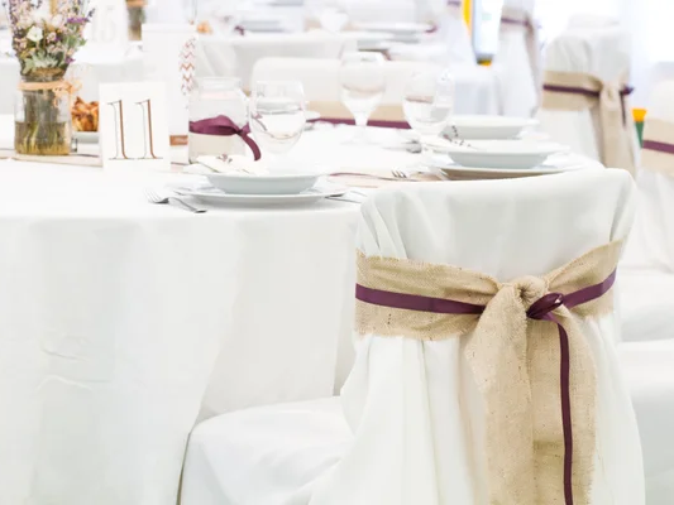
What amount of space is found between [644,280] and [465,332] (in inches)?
80.9

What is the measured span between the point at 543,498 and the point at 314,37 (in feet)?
18.2

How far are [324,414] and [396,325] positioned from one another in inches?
22.3

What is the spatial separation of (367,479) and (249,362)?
22.5 inches

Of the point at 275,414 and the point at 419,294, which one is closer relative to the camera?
the point at 419,294

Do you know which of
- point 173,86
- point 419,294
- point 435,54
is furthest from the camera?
point 435,54

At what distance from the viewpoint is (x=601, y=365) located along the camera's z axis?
2.45 metres

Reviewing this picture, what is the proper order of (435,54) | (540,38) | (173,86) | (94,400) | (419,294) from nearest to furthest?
1. (419,294)
2. (94,400)
3. (173,86)
4. (435,54)
5. (540,38)

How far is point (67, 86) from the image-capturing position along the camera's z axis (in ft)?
11.8

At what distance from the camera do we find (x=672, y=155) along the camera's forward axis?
4.45m

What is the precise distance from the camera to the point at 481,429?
91.1 inches

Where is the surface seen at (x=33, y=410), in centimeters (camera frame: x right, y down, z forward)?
(-42, 22, 264)

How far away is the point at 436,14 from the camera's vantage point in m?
11.6

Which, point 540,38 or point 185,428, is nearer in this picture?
point 185,428

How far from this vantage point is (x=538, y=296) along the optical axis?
2.28 m

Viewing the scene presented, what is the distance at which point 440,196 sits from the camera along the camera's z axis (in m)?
2.20

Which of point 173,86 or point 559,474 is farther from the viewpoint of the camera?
point 173,86

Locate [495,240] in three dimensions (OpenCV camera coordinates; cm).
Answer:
(19, -1, 228)

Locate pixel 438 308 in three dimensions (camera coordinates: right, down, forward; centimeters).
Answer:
(12, 7, 224)

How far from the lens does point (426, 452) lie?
7.32 feet

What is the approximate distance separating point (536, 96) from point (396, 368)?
7.46 m

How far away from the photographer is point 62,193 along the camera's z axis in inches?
114

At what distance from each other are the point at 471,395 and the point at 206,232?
483mm
